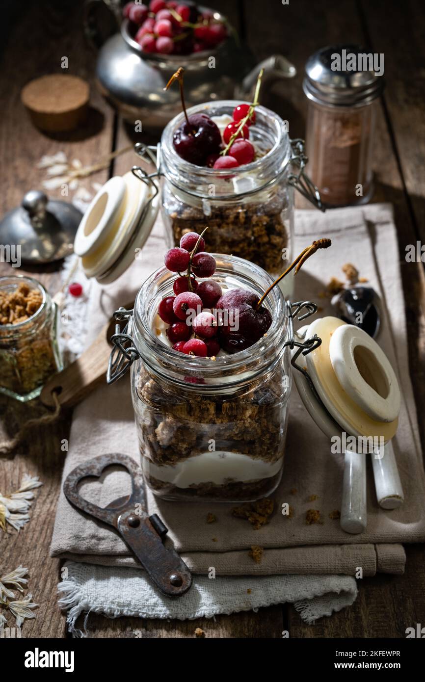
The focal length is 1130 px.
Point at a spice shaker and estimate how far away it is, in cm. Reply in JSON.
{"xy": [341, 122], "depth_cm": 82.3}
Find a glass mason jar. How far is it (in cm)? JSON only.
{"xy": [211, 400], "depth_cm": 59.8}
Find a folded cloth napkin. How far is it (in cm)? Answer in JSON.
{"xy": [199, 596], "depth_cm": 62.5}
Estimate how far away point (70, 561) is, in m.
0.643
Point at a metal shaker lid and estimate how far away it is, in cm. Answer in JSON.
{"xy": [343, 75], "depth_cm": 79.6}
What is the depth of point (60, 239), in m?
0.822
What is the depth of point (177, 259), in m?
0.599
